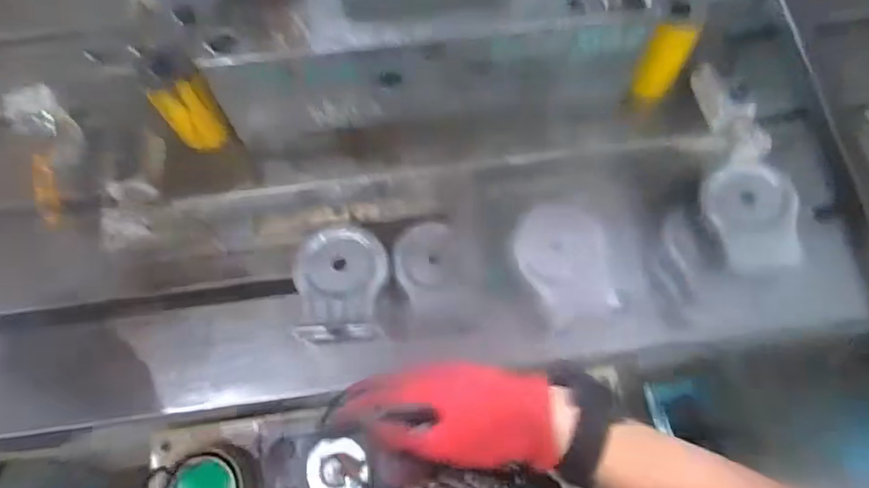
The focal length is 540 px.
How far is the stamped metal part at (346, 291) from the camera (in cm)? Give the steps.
Edges: (340, 225), (340, 341)
True size ≈ 12.4 cm
Size in the image = 341 − 225 = 116 px
Distance = focal length × true size / size in the image = 540 × 12.4 / 116 = 57.7 cm
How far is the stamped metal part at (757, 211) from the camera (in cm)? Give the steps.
Edges: (751, 162), (751, 272)
True size ≈ 12.2 cm
Size in the image = 272 − 162 = 110 px
Distance = focal length × true size / size in the image = 540 × 12.2 / 110 = 59.9 cm
